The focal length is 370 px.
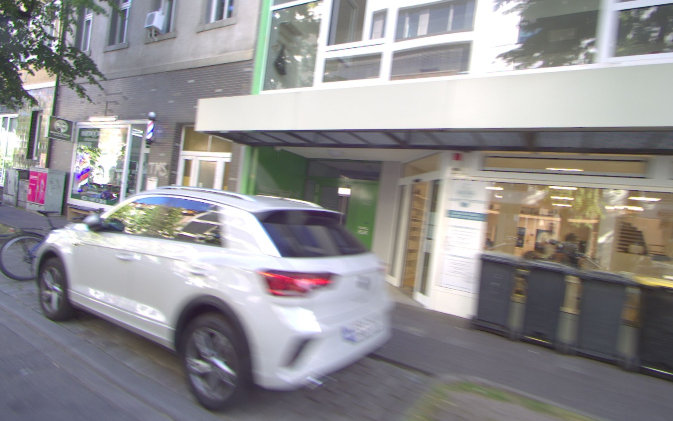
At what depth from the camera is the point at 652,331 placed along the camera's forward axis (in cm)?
408

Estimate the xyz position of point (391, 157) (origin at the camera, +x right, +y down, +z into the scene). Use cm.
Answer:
(118, -109, 791)

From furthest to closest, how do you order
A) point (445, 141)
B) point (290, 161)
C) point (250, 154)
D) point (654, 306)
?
1. point (290, 161)
2. point (250, 154)
3. point (445, 141)
4. point (654, 306)

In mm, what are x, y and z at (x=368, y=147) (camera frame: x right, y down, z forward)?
(572, -1078, 6585)

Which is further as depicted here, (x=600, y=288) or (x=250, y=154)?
(x=250, y=154)

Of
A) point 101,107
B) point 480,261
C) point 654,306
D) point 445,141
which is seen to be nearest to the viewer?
point 654,306

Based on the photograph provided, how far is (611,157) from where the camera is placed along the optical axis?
5.06m

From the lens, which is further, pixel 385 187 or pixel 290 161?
pixel 290 161

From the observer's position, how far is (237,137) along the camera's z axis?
7.89 m

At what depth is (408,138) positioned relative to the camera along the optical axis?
6.14 metres

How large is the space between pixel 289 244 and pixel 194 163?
8006mm

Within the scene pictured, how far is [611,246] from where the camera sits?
9.01 m

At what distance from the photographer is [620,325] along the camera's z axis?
4248mm

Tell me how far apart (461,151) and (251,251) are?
172 inches

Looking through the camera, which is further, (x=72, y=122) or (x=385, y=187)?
(x=72, y=122)

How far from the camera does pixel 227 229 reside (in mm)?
2853

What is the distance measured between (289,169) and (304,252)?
22.1 ft

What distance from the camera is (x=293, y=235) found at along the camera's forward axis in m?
2.78

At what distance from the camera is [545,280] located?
4.65 m

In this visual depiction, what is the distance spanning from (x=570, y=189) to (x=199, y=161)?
835cm

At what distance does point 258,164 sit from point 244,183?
52cm

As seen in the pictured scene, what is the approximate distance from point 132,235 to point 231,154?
5.89m

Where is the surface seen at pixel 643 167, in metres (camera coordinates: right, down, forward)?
(4.43, -0.60, 5.28)
